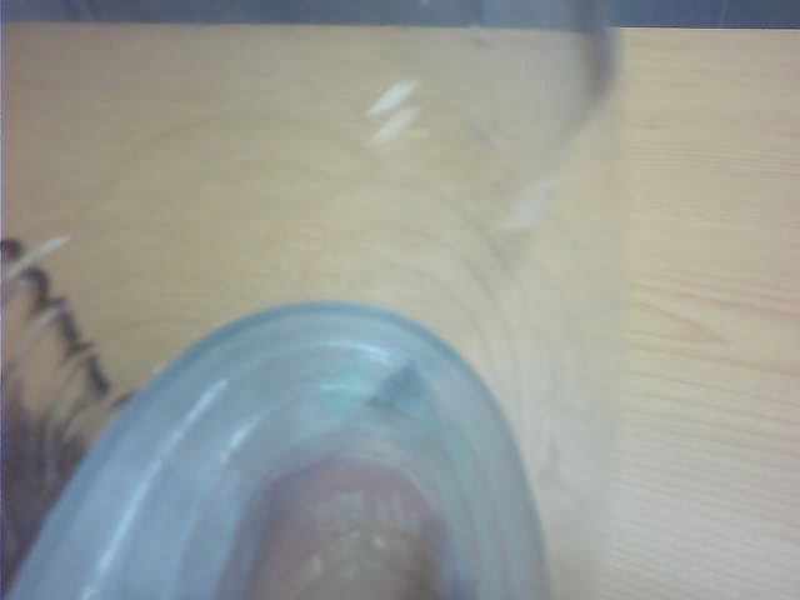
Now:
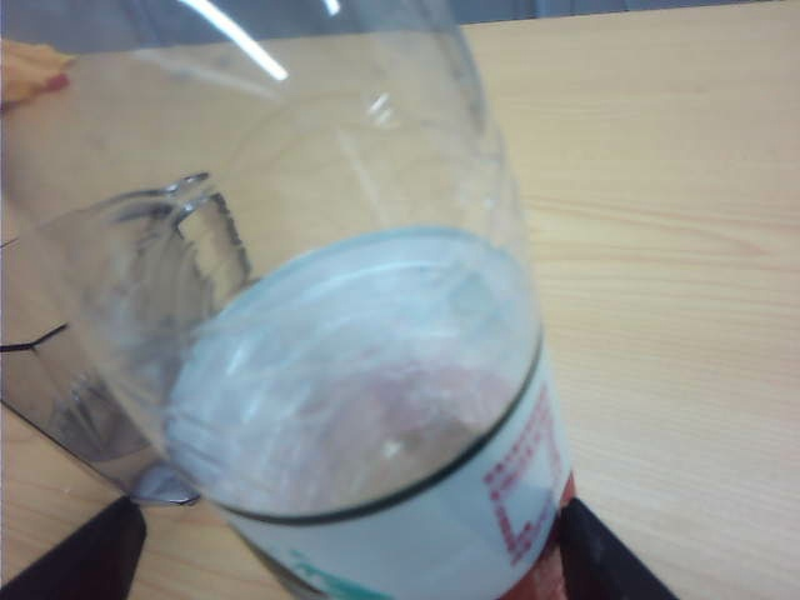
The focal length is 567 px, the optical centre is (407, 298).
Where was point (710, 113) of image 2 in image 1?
[658, 158]
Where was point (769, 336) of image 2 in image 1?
[720, 455]
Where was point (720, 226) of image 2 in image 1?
[666, 302]
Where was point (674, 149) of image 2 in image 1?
[618, 200]
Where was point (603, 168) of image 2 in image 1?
[541, 217]
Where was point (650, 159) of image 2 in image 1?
[592, 210]
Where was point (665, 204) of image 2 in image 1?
[607, 268]
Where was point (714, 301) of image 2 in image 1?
[658, 402]
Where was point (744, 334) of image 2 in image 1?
[692, 450]
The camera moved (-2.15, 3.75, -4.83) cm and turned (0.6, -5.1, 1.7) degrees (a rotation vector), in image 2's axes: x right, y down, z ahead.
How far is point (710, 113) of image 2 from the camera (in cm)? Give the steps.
In image 1: (658, 158)
Lens distortion: small
Corrected for the turn = (658, 158) rotated by (-0.6, 5.1, -1.7) degrees = (716, 150)
Disparity in y = 150 - 113 = 37 px
Pixels from centre = 150 - 298 = -148 px
Depth = (focal length * move down - pixels from centre * move ahead) / disparity = (567 * 3.75 - (-148) * (-4.83)) / 37 = (2126.25 - 714.84) / 37 = 1411.41 / 37 = 38.1 cm
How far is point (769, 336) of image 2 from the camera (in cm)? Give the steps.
In image 1: (720, 455)
Lens distortion: small
Corrected for the turn = (720, 455) rotated by (-0.6, 5.1, -1.7) degrees = (796, 460)
Disparity in y = 460 - 336 = 124 px
Pixels from centre = 460 - 298 = 162 px
Depth = (focal length * move down - pixels from centre * move ahead) / disparity = (567 * 3.75 - 162 * (-4.83)) / 124 = (2126.25 - (-782.46)) / 124 = 2908.71 / 124 = 23.5 cm
